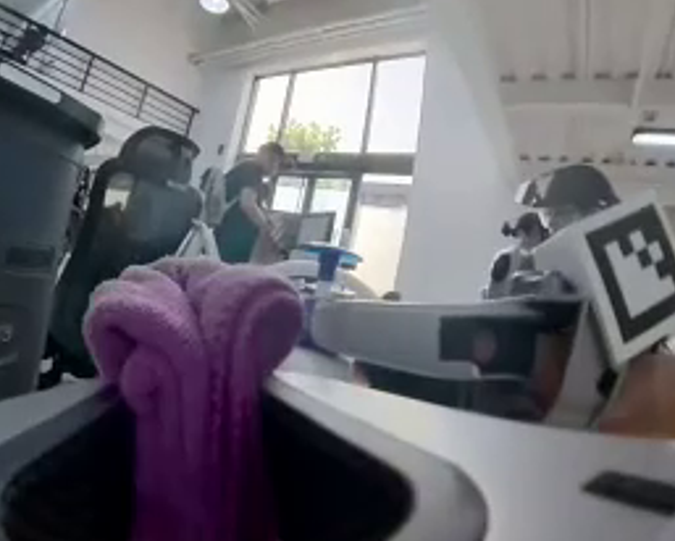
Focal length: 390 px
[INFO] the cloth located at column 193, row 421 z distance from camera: 89mm
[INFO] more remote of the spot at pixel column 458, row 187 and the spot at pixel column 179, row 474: The spot at pixel column 458, row 187
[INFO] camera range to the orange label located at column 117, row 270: Orange label not visible
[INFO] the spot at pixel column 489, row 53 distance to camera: 2633mm
